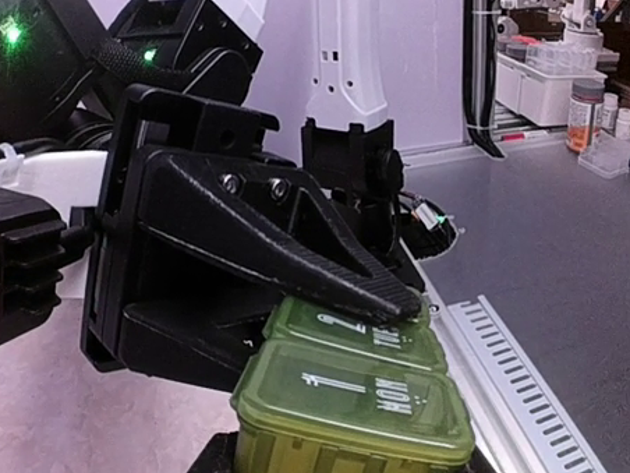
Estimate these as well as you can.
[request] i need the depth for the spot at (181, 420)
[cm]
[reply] 36.1 centimetres.
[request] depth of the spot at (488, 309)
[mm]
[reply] 430 millimetres.
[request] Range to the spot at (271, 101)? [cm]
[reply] 65.5 centimetres.
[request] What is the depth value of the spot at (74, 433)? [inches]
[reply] 13.8 inches.
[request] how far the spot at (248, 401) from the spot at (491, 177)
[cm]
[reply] 62.5 centimetres.
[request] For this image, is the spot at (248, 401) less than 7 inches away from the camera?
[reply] Yes.
